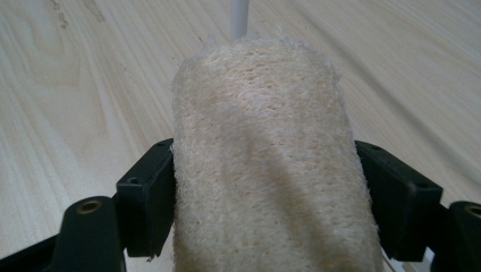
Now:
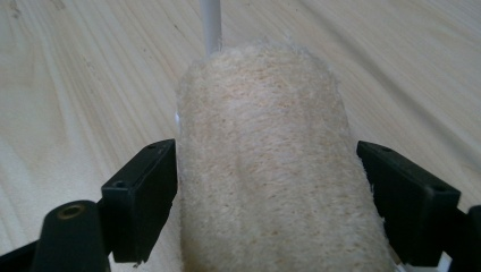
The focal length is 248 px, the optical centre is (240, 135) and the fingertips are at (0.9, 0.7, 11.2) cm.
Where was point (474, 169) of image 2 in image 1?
[458, 171]
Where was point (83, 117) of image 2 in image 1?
[121, 113]
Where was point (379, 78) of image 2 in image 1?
[376, 89]
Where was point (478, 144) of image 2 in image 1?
[462, 149]
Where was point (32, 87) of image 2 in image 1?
[78, 87]
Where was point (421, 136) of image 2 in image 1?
[412, 141]
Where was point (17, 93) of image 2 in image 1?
[65, 92]
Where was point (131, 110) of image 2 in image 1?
[161, 109]
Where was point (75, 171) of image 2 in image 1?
[115, 159]
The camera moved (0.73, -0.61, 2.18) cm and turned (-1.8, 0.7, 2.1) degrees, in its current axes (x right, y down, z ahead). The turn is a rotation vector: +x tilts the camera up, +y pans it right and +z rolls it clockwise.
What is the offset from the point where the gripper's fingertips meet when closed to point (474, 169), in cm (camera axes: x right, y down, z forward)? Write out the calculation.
In image 1: (458, 171)
Lens distortion: small
Without the rotation = (458, 171) rotated by (1.8, -0.7, -2.1) degrees = (453, 155)
Shift in x = 453 - 474 = -21 px
Pixels from centre = 453 - 240 = 213 px
Depth = (focal length · move right - pixels from centre · move ahead) / shift = (248 · 0.73 - 213 · 2.18) / (-21) = (181.04 - 464.34) / (-21) = -283.3 / (-21) = 13.5 cm
Right of the camera ≈ 12.9 cm
Down from the camera ≈ 1.9 cm
Offset = (right, down, depth) - fingertips = (12.9, 1.9, 13.5) - (0.9, 0.7, 11.2) = (12.0, 1.2, 2.3) cm
Between the fingers? no
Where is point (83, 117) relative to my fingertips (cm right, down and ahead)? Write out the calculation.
In image 1: (121, 113)
Lens distortion: small
Without the rotation = (121, 113) rotated by (1.8, -0.7, -2.1) degrees = (116, 109)
Shift in x = 116 - 83 = 33 px
Pixels from centre = 116 - 240 = -124 px
Depth = (focal length · move right - pixels from centre · move ahead) / shift = (248 · 0.73 - (-124) · 2.18) / 33 = (181.04 - (-270.32)) / 33 = 451.36 / 33 = 13.7 cm
Right of the camera = (x - centre x) · depth / focal length = (83 - 240) · 13.7 / 248 = -8.7 cm
Down from the camera = (y - centre y) · depth / focal length = (117 - 135) · 13.7 / 248 = -1.0 cm
Offset = (right, down, depth) - fingertips = (-8.7, -1.0, 13.7) - (0.9, 0.7, 11.2) = (-9.6, -1.7, 2.5) cm
Between the fingers? no
